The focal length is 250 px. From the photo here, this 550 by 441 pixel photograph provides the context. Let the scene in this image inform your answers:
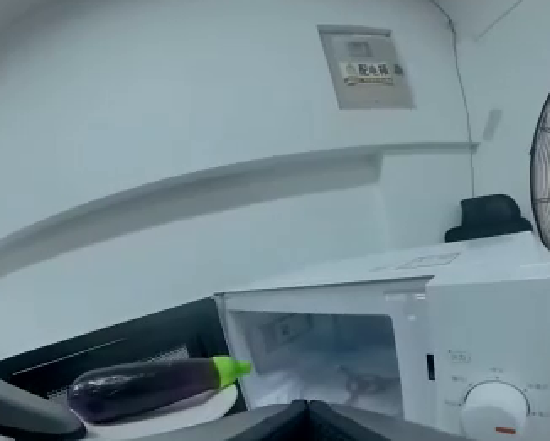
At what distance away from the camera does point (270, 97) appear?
3.947ft

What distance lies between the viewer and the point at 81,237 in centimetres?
118.7

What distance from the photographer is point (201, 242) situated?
1.217m

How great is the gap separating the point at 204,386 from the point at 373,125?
1324mm

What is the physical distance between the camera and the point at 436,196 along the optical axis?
123.0 cm

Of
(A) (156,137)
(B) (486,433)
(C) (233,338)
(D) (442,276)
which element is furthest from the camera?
(A) (156,137)

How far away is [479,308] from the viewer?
10.7 centimetres

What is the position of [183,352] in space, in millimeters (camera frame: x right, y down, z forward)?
(-150, 200, 358)

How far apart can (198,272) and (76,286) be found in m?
0.677

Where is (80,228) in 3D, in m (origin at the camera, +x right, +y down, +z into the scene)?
(-1.013, 0.004, 1.193)

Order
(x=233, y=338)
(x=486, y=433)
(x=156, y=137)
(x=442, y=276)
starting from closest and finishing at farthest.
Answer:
(x=486, y=433) → (x=442, y=276) → (x=233, y=338) → (x=156, y=137)

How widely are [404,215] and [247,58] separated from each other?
1119 mm

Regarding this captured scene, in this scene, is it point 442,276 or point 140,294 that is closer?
point 442,276

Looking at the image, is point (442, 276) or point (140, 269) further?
point (140, 269)

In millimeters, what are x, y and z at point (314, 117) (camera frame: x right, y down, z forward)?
(179, -494, 1201)

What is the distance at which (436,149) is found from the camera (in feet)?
4.141

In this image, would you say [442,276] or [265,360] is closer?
[442,276]

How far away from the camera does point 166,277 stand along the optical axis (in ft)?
3.882

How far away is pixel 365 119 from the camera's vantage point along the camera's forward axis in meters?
1.220

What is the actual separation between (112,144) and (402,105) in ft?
4.787

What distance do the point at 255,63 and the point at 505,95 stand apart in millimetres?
1353

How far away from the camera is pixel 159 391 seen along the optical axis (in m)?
0.165

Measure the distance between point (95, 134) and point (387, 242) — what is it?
61.35 inches
